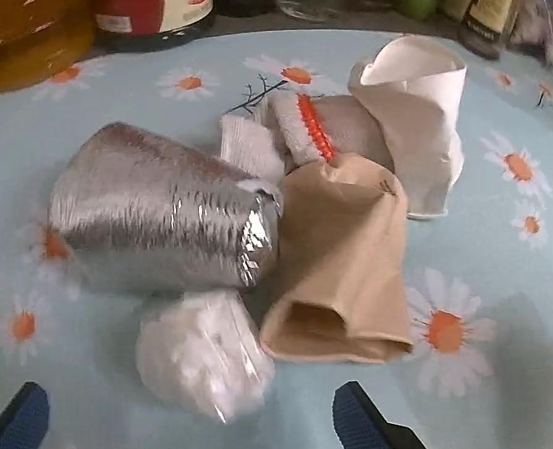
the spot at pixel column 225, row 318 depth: 11.1 cm
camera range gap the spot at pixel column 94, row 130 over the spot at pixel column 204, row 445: 8.5 cm
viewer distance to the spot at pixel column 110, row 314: 15.5 cm
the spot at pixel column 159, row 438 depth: 12.9 cm
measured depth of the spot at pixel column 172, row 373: 10.2 cm
